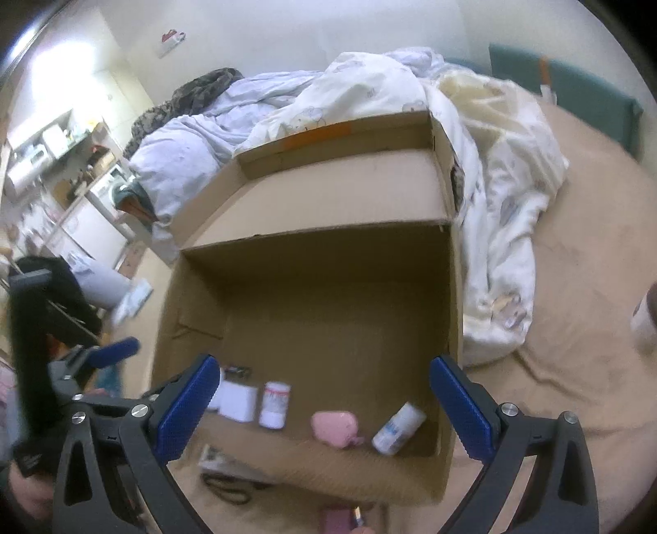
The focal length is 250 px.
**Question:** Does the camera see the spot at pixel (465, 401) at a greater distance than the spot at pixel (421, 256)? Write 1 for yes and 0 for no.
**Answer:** 0

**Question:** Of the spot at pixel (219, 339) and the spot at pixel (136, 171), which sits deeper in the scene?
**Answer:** spot at pixel (136, 171)

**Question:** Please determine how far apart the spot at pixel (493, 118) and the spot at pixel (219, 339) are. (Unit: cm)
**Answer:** 51.5

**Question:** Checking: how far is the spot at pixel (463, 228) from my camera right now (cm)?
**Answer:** 24.1

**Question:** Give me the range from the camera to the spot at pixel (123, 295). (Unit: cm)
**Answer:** 151.9

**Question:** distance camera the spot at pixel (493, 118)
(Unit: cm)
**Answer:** 25.8

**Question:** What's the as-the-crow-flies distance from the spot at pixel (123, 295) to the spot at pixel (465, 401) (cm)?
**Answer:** 219.4

